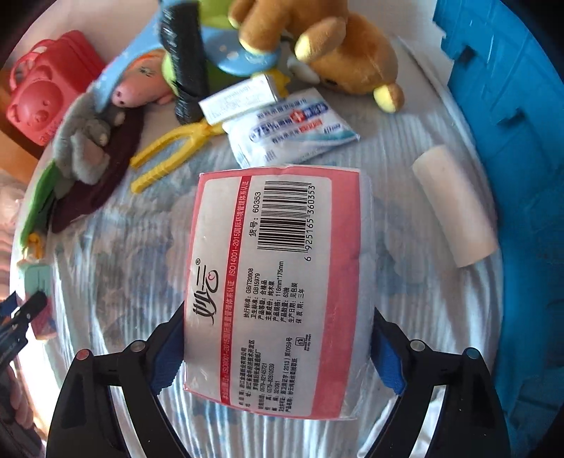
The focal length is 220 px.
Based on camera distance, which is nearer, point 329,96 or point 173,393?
point 173,393

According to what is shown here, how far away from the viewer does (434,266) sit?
0.12 meters

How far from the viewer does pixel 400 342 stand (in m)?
0.07

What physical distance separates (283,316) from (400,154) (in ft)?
0.52

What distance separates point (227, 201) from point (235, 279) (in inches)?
1.39

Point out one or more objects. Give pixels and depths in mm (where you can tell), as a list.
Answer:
- pink tissue pack (279,292): 86 mm
- brown bear (338,53)
- wipes packet (293,130)
- blue bin (511,141)
- white roll (455,208): 126 mm

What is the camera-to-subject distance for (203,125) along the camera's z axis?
170 mm

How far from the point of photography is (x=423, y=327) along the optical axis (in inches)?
4.58

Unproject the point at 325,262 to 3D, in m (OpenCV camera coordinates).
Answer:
(0.019, 0.009, 0.085)

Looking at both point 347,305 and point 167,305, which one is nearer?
point 347,305

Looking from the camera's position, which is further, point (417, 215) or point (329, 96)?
point (329, 96)

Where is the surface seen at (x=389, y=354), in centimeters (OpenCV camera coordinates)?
(4.5, 4.6, 7.0)

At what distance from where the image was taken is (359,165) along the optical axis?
0.15 meters

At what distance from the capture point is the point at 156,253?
0.498 ft

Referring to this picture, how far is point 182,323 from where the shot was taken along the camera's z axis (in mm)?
90

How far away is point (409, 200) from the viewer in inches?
5.52

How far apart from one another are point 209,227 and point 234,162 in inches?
3.48

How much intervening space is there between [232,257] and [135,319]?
0.12m
